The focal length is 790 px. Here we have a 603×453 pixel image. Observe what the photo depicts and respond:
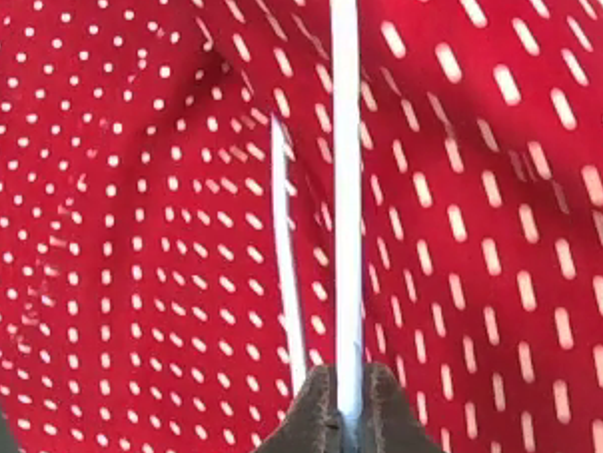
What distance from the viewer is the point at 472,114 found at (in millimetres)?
172

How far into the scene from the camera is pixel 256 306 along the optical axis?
256 millimetres

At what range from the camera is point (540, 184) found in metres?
0.171

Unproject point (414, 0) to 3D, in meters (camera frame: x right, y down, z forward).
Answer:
(0.024, -0.048, 0.169)

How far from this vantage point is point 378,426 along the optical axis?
106mm

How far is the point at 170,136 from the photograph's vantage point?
10.99 inches

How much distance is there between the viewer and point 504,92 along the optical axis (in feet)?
0.547

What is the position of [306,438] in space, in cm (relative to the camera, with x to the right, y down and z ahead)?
(0.1, 2.8, 10.3)

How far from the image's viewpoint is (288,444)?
0.100 metres

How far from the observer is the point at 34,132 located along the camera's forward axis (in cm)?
30.5

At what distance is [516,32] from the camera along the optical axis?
16.8 cm
